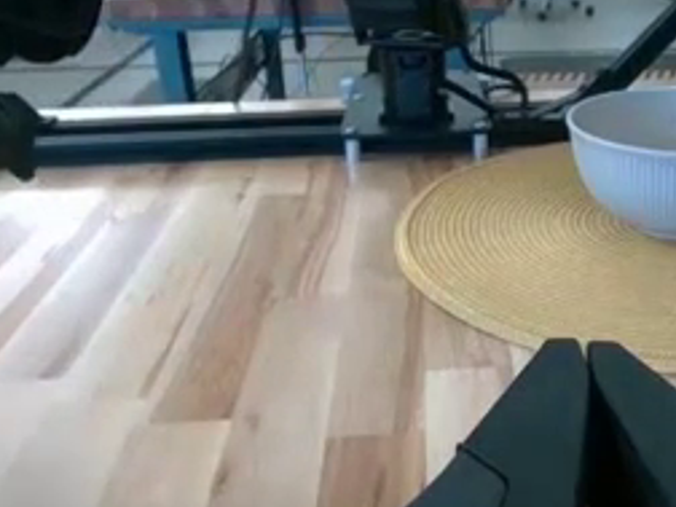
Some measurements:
(1) Would you say the spot at pixel (181, 497) is behind the spot at pixel (607, 266), depth-wise, from the camera's view?
(A) Yes
(B) No
Solution: (B) No
(2) What margin of depth does the spot at pixel (556, 140) have over the spot at pixel (602, 205)?
(A) 339 millimeters
(B) 205 millimeters
Solution: (B) 205 millimeters
(3) Identify whichever of the spot at pixel (505, 406) and the spot at pixel (545, 328) lies farther from the camera.
(A) the spot at pixel (545, 328)
(B) the spot at pixel (505, 406)
Solution: (A) the spot at pixel (545, 328)
(4) Depth of the spot at pixel (181, 403) from the viewer?
(A) 130 millimeters
(B) 295 millimeters
(C) 445 millimeters
(D) 196 millimeters
Solution: (C) 445 millimeters
(5) How far are the spot at pixel (607, 266) and the spot at pixel (556, 140) from each other?
(A) 260 millimeters
(B) 141 millimeters
Solution: (A) 260 millimeters
(6) If you measured straight from the spot at pixel (505, 406) to the spot at pixel (602, 205) with a ruler, what would you get?
(A) 496 millimeters
(B) 823 millimeters
Solution: (A) 496 millimeters
